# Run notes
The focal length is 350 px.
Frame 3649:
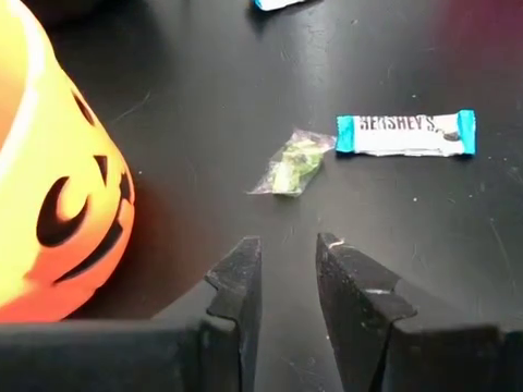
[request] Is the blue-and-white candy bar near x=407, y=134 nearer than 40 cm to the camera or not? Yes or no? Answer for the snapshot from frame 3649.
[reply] yes
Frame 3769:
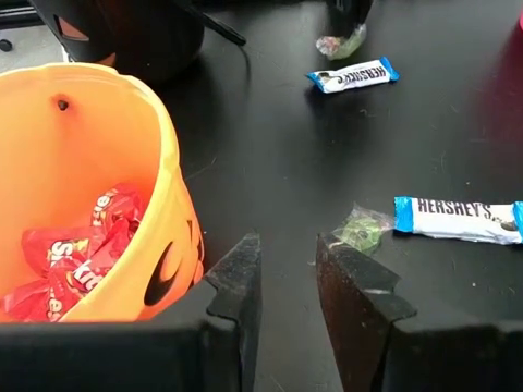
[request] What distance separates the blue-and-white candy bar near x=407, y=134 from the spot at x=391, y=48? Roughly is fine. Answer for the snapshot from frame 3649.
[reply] around 9 cm
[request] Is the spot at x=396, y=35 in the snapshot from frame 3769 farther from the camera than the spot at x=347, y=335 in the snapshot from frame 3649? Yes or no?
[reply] yes
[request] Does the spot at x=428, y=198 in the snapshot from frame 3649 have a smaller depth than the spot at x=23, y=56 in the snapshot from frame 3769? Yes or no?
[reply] yes
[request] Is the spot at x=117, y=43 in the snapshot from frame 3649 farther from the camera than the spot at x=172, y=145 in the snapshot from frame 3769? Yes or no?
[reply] yes
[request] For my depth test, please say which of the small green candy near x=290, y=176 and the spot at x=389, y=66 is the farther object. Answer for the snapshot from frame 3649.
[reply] the spot at x=389, y=66
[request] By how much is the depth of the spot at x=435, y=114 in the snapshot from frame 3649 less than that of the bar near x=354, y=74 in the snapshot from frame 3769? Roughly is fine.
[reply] 10 cm
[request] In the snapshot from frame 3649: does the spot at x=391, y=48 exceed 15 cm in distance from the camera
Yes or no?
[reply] yes
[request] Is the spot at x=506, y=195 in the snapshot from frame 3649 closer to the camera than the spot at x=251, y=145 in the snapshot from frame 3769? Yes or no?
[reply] yes
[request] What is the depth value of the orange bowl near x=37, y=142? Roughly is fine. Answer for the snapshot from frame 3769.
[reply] around 23 cm
